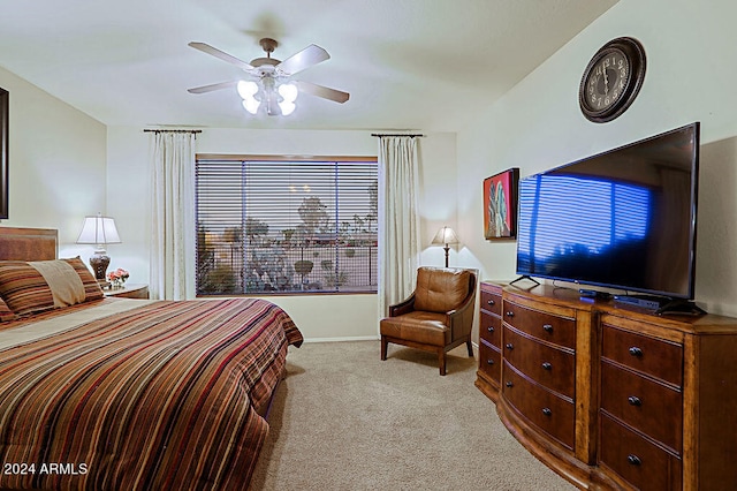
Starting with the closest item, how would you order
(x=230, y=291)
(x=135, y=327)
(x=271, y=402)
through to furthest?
(x=135, y=327), (x=271, y=402), (x=230, y=291)

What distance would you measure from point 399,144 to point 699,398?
3.94 meters

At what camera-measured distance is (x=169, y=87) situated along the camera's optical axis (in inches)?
135

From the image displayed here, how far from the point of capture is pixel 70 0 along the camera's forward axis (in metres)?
2.20

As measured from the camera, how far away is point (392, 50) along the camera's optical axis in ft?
9.20

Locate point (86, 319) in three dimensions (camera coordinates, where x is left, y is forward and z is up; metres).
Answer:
(1.76, 2.37, -0.47)

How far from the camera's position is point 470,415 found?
8.74 feet

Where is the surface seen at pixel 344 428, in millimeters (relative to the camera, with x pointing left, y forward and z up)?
(154, 2475, -1193)

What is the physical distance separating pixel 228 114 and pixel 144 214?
1641 mm

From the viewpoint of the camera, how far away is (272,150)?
15.5 ft

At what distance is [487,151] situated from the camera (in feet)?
13.4

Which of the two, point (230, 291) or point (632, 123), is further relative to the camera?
point (230, 291)

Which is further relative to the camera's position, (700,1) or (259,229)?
(259,229)

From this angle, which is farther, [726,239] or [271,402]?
[271,402]

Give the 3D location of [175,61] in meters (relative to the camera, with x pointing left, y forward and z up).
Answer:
(1.50, 2.95, 1.43)

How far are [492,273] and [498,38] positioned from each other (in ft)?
7.17

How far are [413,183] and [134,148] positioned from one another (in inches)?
135

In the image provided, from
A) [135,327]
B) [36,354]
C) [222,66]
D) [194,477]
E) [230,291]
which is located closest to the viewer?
[194,477]

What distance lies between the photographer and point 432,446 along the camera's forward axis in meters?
2.25

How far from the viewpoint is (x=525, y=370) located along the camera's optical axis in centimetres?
234

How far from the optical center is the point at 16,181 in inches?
127

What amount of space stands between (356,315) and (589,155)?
10.4 feet

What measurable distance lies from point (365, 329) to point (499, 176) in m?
2.46
